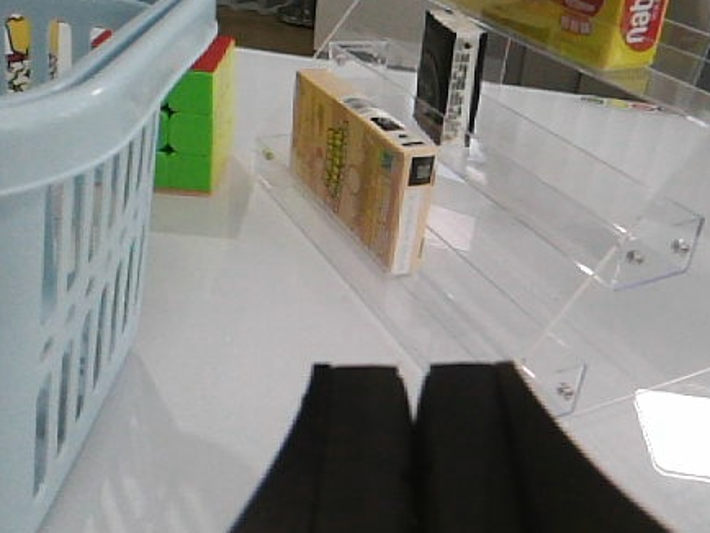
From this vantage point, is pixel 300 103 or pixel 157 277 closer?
pixel 157 277

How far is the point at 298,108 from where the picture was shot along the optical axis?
1.871 feet

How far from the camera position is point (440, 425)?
0.322ft

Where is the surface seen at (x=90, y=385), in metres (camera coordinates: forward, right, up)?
(0.335, -0.105, -0.047)

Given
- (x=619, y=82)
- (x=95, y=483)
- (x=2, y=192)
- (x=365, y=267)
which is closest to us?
(x=2, y=192)

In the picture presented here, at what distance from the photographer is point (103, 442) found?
363 mm

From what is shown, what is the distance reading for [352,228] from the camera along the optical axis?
525 mm

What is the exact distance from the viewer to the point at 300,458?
92mm

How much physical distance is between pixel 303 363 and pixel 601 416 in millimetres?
154

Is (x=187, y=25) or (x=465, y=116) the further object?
(x=465, y=116)

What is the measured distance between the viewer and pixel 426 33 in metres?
0.498

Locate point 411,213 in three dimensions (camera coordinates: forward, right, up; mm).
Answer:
(476, 34, 32)

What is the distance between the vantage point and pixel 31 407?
267 millimetres

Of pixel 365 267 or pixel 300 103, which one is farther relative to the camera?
pixel 300 103

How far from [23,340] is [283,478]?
0.599ft

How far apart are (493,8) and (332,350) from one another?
0.241 m

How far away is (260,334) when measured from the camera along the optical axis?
0.441 metres

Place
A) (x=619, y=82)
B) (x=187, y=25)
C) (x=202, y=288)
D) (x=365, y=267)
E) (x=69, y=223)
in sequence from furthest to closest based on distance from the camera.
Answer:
1. (x=365, y=267)
2. (x=202, y=288)
3. (x=619, y=82)
4. (x=187, y=25)
5. (x=69, y=223)

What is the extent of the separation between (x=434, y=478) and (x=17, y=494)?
231mm

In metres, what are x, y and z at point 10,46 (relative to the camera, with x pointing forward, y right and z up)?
(0.377, -0.158, 0.102)

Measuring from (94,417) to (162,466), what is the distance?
35mm

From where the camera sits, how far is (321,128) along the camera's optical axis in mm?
544
